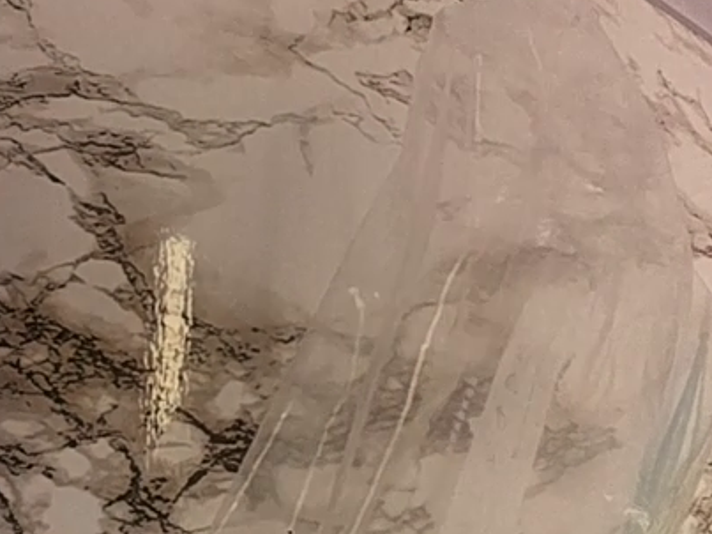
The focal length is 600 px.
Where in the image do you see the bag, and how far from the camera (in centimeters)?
[529, 317], 26.5 centimeters

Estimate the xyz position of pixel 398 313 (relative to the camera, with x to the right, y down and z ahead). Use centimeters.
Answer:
(1.7, 1.8, 23.4)

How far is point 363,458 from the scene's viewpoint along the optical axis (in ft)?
0.697

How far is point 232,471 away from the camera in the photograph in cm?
19.2

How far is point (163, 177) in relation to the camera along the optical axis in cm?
20.5

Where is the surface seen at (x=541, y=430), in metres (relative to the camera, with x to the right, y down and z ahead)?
(0.084, 0.073, 0.254)

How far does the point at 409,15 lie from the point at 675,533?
0.317m

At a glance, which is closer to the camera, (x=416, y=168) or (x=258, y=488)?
(x=258, y=488)

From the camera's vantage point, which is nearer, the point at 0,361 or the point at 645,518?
the point at 0,361

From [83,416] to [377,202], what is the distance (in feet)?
0.456

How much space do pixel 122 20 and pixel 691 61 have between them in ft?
1.378

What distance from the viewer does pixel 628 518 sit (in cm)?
26.8

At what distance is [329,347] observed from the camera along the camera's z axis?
218 millimetres

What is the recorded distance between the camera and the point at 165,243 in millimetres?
200

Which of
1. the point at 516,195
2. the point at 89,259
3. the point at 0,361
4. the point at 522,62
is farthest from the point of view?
the point at 522,62

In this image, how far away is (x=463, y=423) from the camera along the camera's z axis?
0.236 metres

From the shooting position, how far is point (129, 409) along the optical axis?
18.1cm

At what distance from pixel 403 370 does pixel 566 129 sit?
16.9cm
